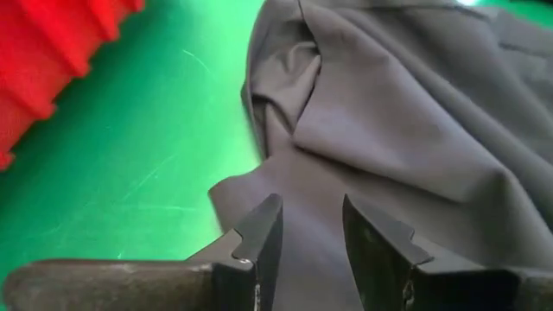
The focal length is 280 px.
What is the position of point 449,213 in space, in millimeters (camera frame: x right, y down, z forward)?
(95, 31, 154)

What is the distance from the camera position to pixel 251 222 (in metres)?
0.08

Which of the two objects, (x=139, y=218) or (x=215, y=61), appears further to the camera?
(x=215, y=61)

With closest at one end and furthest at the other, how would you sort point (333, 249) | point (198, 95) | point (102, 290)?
point (102, 290), point (333, 249), point (198, 95)

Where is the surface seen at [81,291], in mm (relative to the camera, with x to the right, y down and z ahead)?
(-26, 17, 36)

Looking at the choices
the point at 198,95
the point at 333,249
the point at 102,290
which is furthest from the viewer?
the point at 198,95

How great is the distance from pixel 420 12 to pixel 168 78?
196 mm

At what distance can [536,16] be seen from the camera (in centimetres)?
24.4

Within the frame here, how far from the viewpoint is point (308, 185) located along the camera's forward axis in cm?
16.2

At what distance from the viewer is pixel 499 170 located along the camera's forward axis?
0.15 meters

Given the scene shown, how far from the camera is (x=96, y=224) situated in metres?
0.15

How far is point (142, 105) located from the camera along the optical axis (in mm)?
188

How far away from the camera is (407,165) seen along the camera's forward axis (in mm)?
159

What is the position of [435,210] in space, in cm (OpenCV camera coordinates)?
(8.8, 2.9, 15.5)

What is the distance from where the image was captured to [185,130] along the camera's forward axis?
180mm

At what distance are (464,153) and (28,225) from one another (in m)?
0.24

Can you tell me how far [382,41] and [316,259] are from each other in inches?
6.41

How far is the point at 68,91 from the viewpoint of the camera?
0.19 metres

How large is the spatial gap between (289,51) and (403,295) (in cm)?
18.2

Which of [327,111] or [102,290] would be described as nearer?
[102,290]

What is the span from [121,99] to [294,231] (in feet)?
0.48

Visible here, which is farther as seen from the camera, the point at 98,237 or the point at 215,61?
the point at 215,61

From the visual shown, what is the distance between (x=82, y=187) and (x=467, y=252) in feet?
0.70
